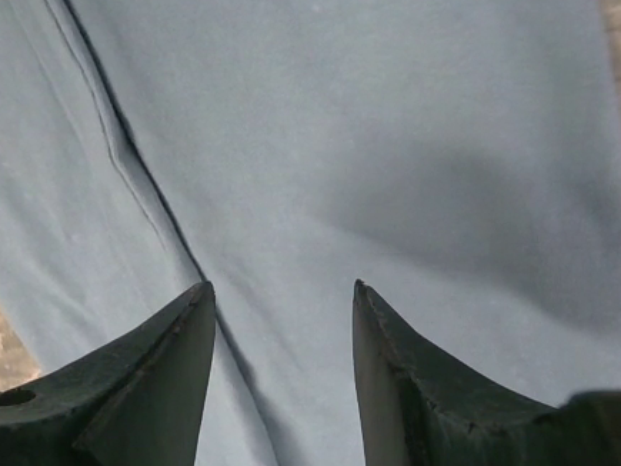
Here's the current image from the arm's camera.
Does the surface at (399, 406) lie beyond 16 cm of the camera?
no

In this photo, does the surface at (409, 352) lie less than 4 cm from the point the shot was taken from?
no

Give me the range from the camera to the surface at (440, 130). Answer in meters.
0.162

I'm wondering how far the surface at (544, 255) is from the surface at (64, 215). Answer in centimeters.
17.4

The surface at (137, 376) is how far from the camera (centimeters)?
8.5

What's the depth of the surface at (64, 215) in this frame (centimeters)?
21.7

